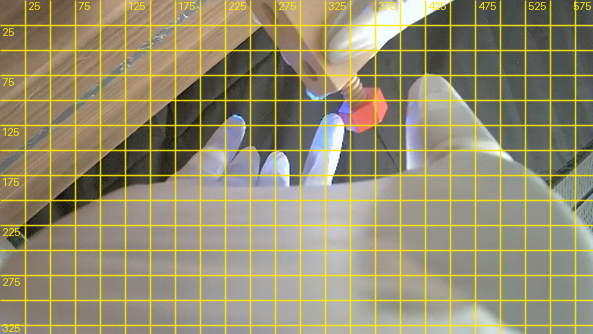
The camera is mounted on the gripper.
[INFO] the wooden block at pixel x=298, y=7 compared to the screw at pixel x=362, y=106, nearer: the wooden block
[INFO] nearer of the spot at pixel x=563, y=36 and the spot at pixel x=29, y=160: the spot at pixel x=29, y=160
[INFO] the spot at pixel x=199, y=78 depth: 53.4 cm
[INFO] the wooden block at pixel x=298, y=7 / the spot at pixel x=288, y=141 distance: 48.5 cm
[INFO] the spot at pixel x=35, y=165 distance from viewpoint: 33.1 cm
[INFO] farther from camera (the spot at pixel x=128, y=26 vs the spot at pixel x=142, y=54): the spot at pixel x=142, y=54
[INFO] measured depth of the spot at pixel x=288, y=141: 59.7 cm
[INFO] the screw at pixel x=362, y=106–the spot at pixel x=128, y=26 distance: 23.6 cm
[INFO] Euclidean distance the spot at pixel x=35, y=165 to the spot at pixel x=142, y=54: 20.8 cm
